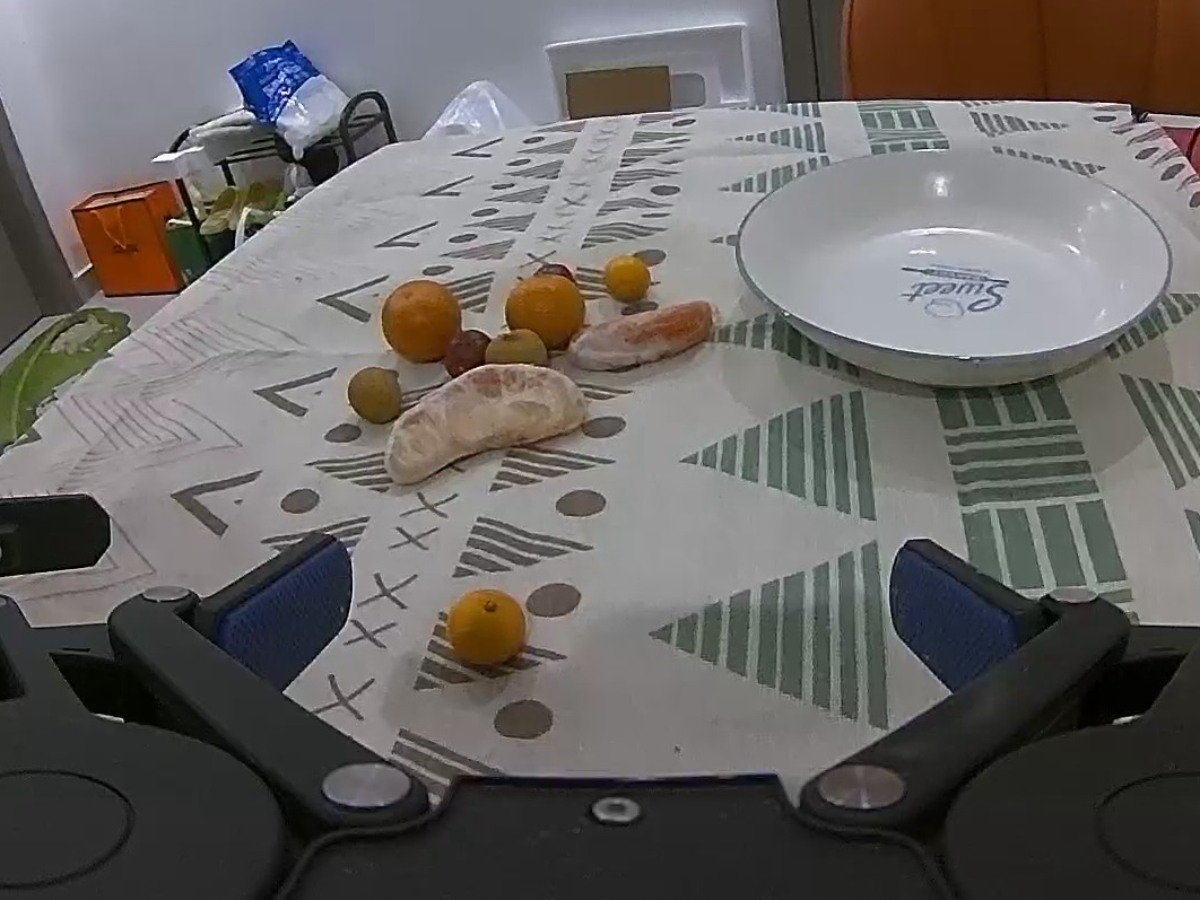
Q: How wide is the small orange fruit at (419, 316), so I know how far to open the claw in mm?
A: 40 mm
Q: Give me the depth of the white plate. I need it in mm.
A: 411 mm
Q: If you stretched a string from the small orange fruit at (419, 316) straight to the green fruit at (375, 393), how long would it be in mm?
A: 49 mm
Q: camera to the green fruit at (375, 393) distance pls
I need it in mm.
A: 381 mm
